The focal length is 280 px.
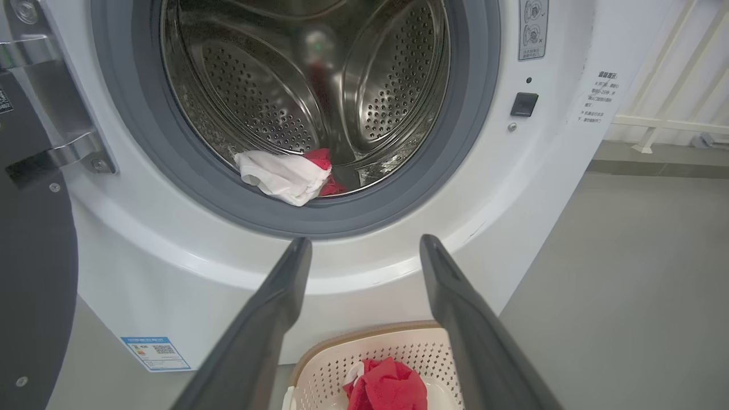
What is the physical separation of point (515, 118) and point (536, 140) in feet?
0.12

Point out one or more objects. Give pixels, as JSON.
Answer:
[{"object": "door", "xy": [34, 273]}, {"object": "drum", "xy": [387, 85]}]

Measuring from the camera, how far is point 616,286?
2.453 feet

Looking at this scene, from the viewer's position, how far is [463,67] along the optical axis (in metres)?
0.26

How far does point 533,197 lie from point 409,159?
153 millimetres

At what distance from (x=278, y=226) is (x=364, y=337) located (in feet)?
0.74

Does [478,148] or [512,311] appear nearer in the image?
[478,148]

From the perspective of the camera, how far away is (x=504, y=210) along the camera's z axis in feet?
1.10

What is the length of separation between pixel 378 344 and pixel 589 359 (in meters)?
0.48

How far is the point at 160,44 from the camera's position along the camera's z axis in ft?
0.84

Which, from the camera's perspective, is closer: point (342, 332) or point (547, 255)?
point (342, 332)

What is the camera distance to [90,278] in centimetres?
32.6

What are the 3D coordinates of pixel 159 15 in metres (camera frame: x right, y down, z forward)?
(-0.190, -0.188, 0.241)

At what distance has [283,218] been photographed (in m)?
0.33

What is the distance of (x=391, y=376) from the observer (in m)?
0.39

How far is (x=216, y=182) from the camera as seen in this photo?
0.31 metres

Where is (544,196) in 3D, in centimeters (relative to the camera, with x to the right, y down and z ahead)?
(21.2, -2.8, 33.0)

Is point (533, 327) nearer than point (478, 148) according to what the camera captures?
No
